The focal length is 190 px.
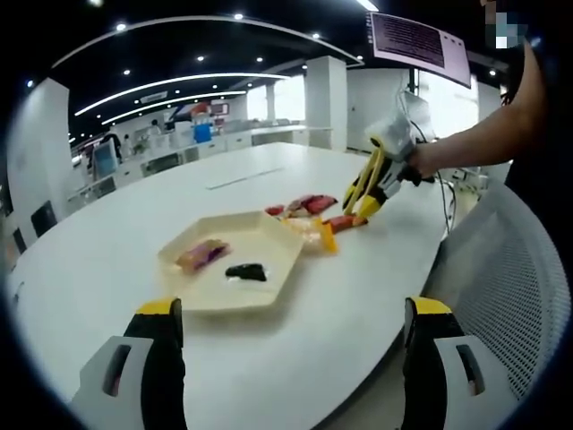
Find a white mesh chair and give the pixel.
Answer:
[510,269]

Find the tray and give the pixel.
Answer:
[269,291]

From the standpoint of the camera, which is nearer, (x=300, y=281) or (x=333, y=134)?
(x=300, y=281)

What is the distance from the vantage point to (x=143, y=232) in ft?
1.113

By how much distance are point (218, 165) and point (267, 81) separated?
608.6 centimetres

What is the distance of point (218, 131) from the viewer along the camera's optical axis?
387.5 cm

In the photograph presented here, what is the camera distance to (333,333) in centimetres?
16.8

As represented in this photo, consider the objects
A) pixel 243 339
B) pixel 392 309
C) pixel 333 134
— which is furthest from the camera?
pixel 333 134

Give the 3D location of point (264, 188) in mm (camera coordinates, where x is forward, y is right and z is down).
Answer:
(524, -80, -85)

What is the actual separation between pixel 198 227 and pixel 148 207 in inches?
12.65

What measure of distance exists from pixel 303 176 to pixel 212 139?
7.200ft

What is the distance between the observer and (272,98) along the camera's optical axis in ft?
17.428

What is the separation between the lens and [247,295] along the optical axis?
0.686 ft

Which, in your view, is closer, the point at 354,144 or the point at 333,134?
the point at 333,134

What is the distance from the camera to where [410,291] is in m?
0.202

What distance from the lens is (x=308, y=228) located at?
1.020ft

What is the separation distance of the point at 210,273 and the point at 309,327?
150mm

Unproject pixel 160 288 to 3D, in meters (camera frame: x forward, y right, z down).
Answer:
(0.210, -0.191, 0.101)

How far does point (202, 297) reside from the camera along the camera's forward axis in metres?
0.200
